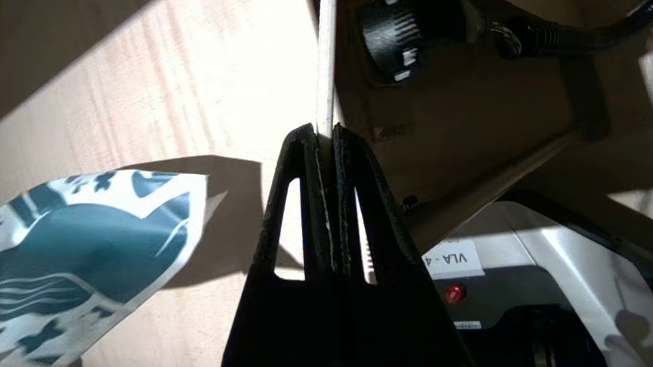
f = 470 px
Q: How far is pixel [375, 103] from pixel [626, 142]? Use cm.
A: roughly 74.0 centimetres
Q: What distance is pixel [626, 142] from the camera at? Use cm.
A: roughly 78.1 centimetres
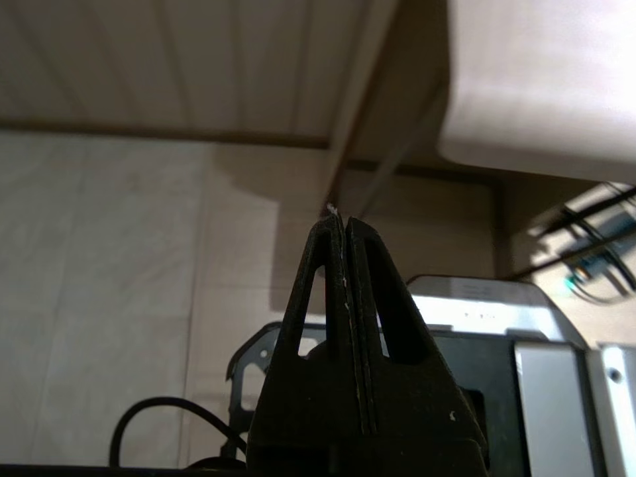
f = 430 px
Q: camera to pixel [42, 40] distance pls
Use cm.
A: roughly 73.4 centimetres
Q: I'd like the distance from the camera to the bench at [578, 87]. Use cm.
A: roughly 33.2 centimetres
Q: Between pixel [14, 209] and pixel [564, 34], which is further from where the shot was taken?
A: pixel [14, 209]
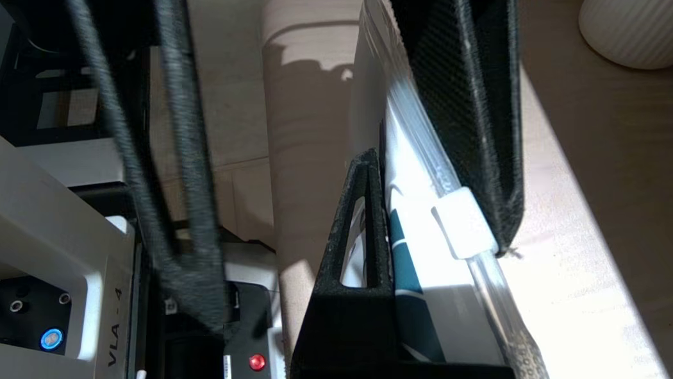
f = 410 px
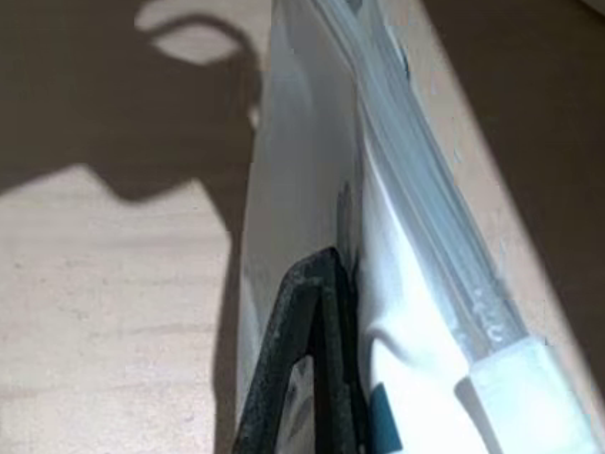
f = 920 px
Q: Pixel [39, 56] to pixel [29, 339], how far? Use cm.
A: roughly 11.5 centimetres
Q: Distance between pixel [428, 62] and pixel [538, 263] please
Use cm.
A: roughly 9.6 centimetres
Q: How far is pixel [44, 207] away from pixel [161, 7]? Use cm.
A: roughly 10.1 centimetres
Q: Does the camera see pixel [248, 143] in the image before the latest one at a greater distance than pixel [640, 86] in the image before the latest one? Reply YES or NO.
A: YES
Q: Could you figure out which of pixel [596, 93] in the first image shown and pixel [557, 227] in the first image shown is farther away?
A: pixel [596, 93] in the first image shown
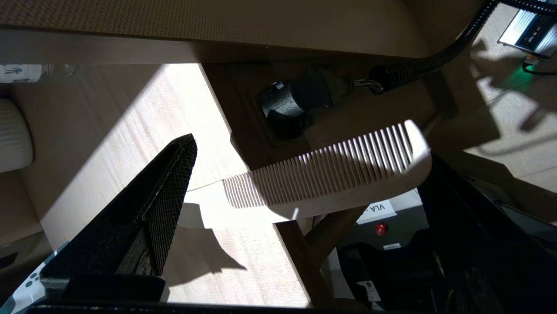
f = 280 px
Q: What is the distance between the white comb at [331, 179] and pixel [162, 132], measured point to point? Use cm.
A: roughly 11.8 centimetres
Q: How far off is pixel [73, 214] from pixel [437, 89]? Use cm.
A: roughly 82.4 centimetres
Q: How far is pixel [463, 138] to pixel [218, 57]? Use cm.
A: roughly 78.9 centimetres
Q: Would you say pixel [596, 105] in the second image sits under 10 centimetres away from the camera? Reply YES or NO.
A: NO
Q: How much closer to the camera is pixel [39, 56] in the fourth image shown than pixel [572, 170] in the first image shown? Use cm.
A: 49.8 centimetres
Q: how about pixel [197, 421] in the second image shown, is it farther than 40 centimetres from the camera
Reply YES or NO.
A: YES
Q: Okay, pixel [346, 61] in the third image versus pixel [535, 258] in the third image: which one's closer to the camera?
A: pixel [535, 258] in the third image
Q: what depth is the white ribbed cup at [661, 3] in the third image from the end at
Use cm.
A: roughly 27.0 centimetres
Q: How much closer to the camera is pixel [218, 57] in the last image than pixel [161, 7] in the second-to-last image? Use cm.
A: 20.5 centimetres
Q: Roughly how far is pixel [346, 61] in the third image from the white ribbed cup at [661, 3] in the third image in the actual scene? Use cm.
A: roughly 22.5 centimetres
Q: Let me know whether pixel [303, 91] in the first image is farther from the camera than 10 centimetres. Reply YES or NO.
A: YES
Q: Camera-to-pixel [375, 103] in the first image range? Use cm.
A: roughly 20.0 centimetres
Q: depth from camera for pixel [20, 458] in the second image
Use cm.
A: roughly 85.1 centimetres
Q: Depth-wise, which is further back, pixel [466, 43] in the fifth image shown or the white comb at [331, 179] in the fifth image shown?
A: pixel [466, 43] in the fifth image shown
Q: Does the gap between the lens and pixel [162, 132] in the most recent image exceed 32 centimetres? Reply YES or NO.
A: NO
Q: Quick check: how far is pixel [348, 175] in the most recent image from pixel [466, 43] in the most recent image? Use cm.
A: roughly 72.8 centimetres
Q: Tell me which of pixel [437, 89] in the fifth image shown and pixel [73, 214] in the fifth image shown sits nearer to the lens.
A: pixel [73, 214] in the fifth image shown
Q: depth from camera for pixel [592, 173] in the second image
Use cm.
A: roughly 39.3 centimetres
